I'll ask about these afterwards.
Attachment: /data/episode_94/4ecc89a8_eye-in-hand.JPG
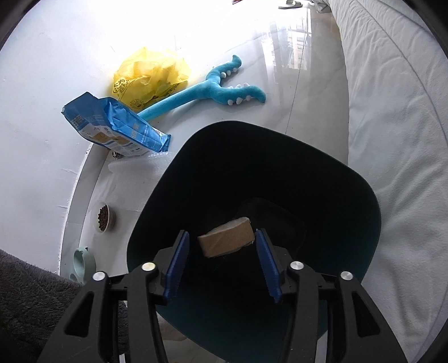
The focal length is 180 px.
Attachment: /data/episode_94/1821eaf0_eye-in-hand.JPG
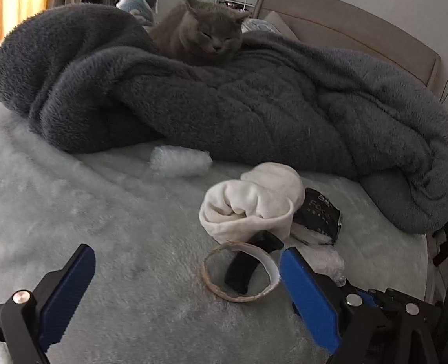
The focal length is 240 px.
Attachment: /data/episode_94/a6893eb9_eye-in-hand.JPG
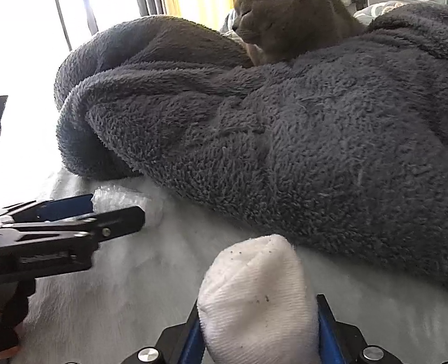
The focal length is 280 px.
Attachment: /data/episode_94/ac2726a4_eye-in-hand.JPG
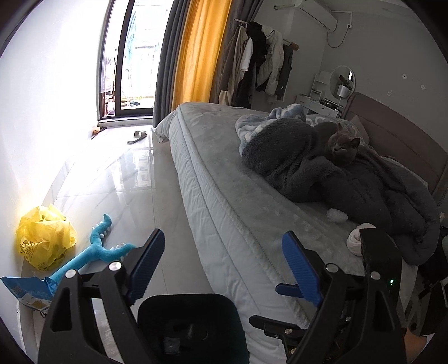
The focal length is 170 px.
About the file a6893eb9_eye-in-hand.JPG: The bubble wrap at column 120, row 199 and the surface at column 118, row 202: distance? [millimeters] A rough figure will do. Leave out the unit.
3
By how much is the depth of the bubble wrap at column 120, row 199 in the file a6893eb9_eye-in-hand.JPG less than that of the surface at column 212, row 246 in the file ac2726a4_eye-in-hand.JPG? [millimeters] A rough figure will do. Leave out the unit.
166
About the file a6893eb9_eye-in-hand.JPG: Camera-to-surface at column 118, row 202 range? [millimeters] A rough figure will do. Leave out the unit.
216
